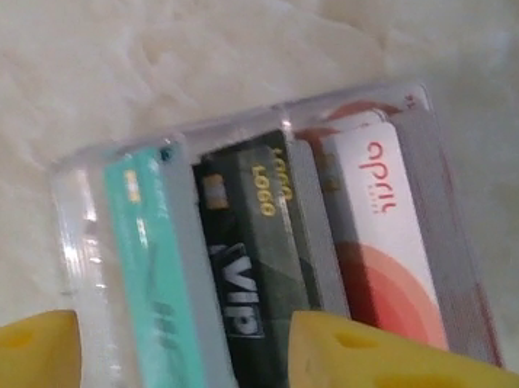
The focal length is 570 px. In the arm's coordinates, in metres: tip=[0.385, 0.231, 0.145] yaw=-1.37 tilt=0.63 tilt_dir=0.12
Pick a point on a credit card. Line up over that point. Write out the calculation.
Credit card: at (185, 365)
Where the gripper would land: (170, 288)
Gap right in the picture ≈ 0.005 m
Gap up in the picture ≈ -0.024 m
Picture right, in the arm's axes = (cos(yaw), sin(yaw)) = (cos(-1.37), sin(-1.37)) = (0.199, -0.980)
Picture up, in the arm's axes = (-sin(yaw), cos(yaw)) = (0.980, 0.199)
Move = gap right × picture right + gap up × picture up = 0.005 × (0.199, -0.980) + (-0.024) × (0.980, 0.199) = (-0.023, -0.010) m
Goal = tip + move = (0.385, 0.231) + (-0.023, -0.010) = (0.362, 0.221) m
Length of the move = √((-0.023)² + (-0.010)²) = 0.025 m
Lined up before moving (within 0.02 m)? 0.025 ≥ 0.02, so no
